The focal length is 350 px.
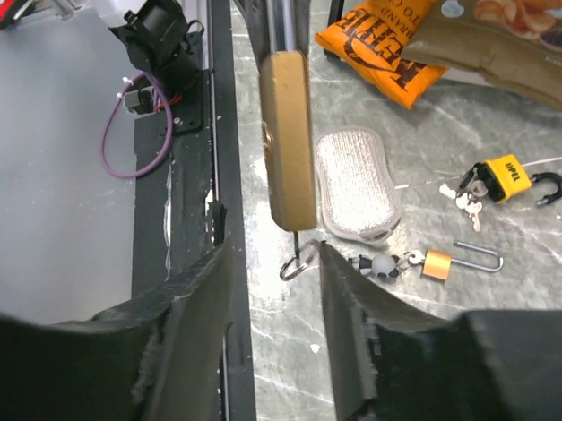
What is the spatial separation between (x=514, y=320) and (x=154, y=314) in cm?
6.7

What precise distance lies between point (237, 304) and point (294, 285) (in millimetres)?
75

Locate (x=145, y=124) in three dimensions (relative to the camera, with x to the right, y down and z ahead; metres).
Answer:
(-0.213, -0.135, 0.555)

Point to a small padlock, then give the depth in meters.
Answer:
[436, 263], 0.381 meters

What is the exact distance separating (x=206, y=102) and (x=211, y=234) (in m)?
0.22

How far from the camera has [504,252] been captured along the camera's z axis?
1.250ft

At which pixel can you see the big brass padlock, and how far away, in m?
(289,141), 0.102 m

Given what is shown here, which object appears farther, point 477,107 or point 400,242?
point 477,107

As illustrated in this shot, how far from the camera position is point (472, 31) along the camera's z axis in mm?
415

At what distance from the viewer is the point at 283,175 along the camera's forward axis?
0.10 metres

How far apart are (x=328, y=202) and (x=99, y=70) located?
19.53 inches

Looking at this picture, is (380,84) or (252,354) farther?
(380,84)

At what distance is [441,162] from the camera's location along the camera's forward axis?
0.43 meters

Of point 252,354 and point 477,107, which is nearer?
point 252,354

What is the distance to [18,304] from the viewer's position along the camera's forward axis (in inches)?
19.44

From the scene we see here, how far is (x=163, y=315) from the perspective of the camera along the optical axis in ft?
0.25

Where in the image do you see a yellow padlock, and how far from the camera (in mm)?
(506, 176), 381 mm

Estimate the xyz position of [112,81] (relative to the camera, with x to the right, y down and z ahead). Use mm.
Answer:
(-294, -226, 615)

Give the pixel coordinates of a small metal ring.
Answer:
(298, 261)

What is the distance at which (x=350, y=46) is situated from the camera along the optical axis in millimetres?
454

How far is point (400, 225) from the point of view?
417mm
